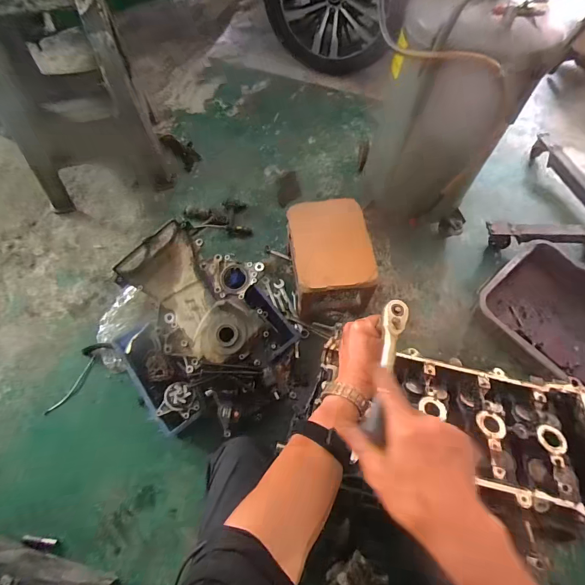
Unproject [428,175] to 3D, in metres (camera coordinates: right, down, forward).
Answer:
(0.470, -0.404, 1.212)

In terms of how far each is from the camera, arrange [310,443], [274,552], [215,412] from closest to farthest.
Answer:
[274,552] → [310,443] → [215,412]

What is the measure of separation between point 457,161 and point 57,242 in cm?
137.3

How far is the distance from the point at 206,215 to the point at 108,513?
92.3 cm

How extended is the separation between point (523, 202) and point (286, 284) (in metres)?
0.867

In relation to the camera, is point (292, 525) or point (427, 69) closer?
point (292, 525)

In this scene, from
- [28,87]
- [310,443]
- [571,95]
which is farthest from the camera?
[571,95]

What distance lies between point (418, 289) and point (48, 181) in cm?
136.6

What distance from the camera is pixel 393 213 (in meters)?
1.304

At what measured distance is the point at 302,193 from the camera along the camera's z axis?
4.580 ft

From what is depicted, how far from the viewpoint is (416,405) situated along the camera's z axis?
521 millimetres

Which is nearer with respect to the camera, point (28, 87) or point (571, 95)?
point (28, 87)

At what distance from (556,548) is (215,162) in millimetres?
1665

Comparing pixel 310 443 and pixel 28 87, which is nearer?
pixel 310 443

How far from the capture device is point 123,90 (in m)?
1.084

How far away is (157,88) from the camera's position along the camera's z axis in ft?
5.342

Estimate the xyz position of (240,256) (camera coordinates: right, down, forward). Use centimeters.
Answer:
(-19.1, -13.3, 128.4)

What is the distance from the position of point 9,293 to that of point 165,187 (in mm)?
650

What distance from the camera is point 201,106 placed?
1.704 meters

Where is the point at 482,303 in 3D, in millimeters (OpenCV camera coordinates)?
(600, 34, 1106)

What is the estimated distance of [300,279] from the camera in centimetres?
97.9

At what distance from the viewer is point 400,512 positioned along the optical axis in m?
0.277

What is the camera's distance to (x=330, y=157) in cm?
170.0
